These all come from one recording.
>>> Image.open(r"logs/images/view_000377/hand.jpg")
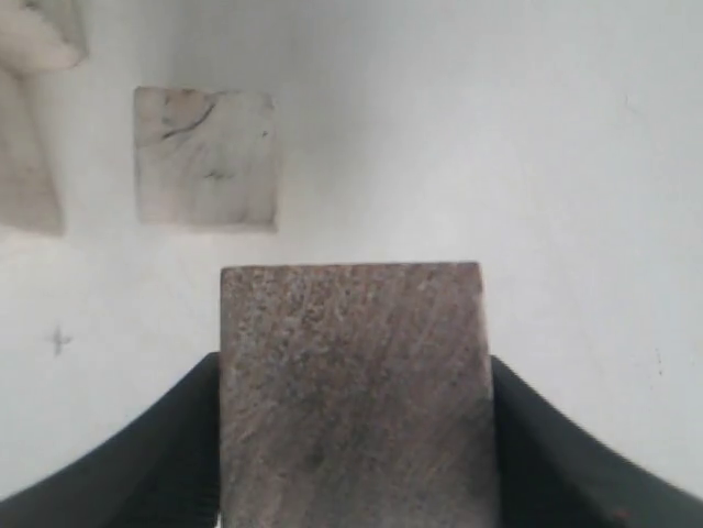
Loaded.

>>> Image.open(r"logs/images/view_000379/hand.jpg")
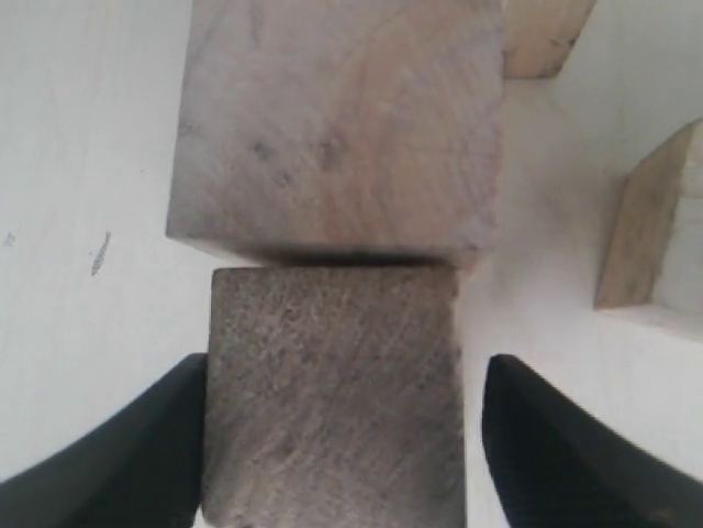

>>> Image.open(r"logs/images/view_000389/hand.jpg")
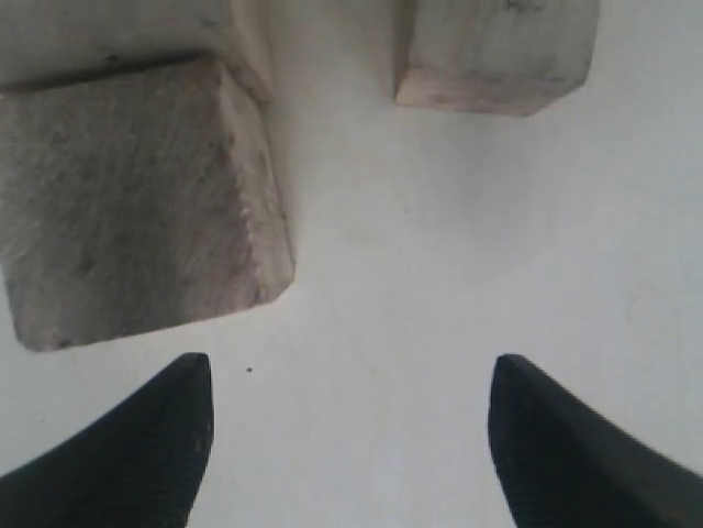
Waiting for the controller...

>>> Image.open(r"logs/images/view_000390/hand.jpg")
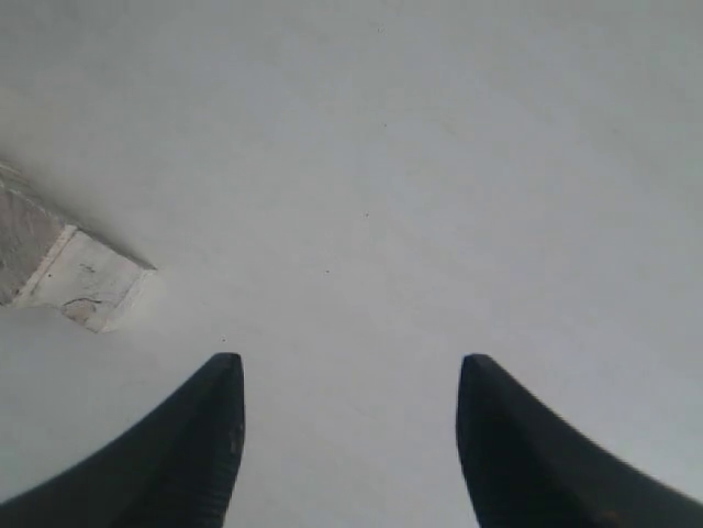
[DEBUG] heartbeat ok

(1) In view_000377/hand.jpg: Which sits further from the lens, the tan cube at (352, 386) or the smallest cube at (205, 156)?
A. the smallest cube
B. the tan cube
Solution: A.
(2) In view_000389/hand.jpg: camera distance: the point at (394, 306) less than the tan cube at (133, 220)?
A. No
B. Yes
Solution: A.
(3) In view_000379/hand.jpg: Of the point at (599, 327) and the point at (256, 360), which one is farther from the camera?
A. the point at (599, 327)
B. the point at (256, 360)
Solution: A.
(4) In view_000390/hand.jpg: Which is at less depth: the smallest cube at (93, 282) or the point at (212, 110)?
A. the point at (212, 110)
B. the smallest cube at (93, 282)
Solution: B.
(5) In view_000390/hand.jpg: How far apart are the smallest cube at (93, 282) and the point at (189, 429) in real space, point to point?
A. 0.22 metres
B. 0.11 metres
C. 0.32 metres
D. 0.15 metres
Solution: A.
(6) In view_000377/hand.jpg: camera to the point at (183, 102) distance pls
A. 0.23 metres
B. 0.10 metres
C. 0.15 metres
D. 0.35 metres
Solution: C.
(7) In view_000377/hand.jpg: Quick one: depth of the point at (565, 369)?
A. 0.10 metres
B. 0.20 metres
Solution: B.
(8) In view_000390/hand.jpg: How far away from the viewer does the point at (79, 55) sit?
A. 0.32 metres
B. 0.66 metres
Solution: A.
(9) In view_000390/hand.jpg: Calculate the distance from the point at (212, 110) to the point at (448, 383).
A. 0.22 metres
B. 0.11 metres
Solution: A.
